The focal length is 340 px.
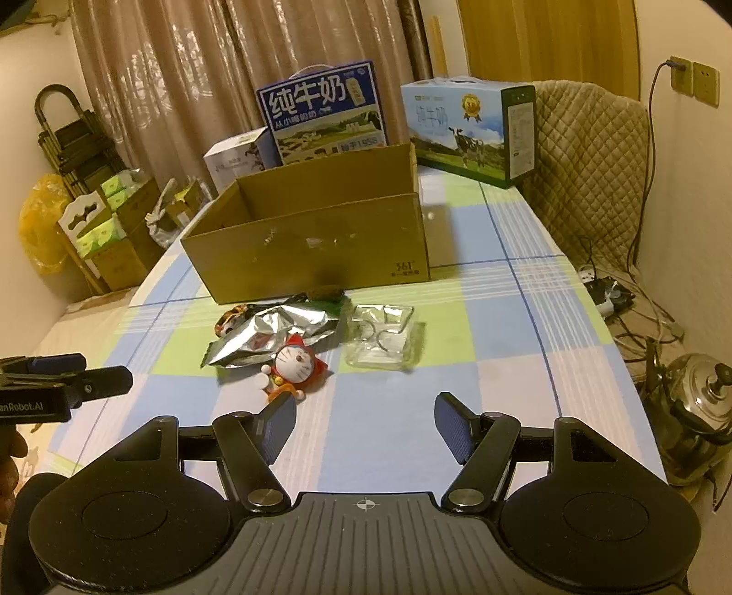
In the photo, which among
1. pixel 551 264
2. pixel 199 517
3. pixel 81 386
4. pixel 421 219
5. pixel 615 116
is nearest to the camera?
pixel 199 517

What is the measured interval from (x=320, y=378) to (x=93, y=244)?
131.6cm

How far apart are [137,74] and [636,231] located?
234.4 centimetres

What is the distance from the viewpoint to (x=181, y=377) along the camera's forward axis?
0.414 m

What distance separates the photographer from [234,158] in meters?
0.613

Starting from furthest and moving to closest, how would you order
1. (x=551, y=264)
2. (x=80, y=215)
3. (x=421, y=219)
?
1. (x=80, y=215)
2. (x=551, y=264)
3. (x=421, y=219)

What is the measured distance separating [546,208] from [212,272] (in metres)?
0.767

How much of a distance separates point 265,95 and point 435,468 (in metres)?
0.639

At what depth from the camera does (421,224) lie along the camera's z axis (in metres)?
0.390

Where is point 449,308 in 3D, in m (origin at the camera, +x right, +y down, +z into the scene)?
(0.102, -0.010, 0.406)

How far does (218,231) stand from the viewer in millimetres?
415

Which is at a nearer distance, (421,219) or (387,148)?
(421,219)

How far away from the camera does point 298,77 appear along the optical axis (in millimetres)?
512

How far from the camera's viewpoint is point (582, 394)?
278 mm

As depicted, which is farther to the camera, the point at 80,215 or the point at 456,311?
the point at 80,215

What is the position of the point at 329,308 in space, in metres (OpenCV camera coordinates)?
(-0.042, -0.010, 0.398)

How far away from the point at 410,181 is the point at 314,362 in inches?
14.58

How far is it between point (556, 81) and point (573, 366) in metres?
0.707

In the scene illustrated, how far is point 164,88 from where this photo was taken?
1281 millimetres

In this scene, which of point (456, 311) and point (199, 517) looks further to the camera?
point (456, 311)

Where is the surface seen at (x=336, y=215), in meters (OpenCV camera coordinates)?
(-0.033, -0.118, 0.388)

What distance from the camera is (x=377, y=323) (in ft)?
1.255

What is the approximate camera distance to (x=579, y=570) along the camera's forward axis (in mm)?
33
